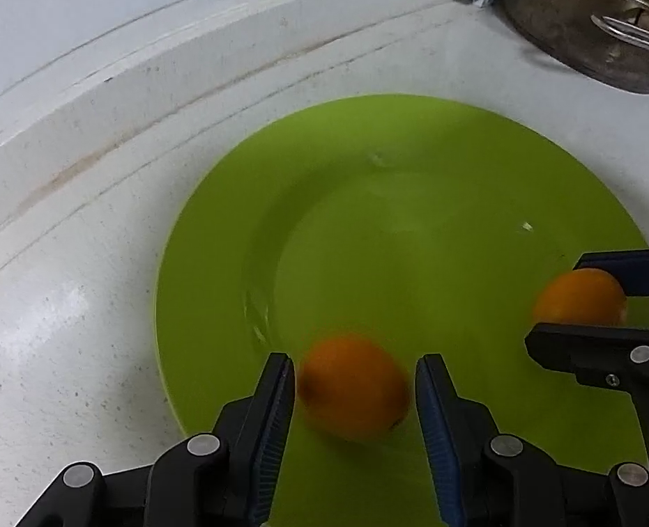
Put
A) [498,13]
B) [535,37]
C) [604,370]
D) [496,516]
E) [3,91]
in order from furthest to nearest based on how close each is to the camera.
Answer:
[498,13] → [535,37] → [3,91] → [604,370] → [496,516]

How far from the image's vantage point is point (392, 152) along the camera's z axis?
0.205m

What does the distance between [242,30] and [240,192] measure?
122mm

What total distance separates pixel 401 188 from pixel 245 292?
0.090 meters

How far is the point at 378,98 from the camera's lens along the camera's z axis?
0.695ft

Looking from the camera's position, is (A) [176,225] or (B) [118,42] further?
(B) [118,42]

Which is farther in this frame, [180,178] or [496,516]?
[180,178]

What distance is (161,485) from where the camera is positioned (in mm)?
63

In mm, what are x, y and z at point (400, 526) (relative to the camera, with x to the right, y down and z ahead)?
(22, 81, 112)

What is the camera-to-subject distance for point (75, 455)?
133mm

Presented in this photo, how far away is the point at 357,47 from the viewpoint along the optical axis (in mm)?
281

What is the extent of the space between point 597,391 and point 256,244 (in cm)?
15.0

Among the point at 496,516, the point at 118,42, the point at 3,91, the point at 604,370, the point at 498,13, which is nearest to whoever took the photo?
the point at 496,516

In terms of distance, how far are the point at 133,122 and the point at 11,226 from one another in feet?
0.303

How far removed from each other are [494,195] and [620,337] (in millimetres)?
110

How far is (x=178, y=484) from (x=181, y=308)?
9.1cm

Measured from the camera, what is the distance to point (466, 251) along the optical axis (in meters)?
0.181

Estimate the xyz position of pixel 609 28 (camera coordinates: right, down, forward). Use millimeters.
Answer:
(179, -150, 198)

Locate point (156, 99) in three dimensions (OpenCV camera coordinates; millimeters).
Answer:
(-98, -93, 222)

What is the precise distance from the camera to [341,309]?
16.5 cm

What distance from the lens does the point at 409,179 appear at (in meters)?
0.202

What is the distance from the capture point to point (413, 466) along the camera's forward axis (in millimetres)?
129

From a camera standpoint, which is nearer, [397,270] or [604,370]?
[604,370]
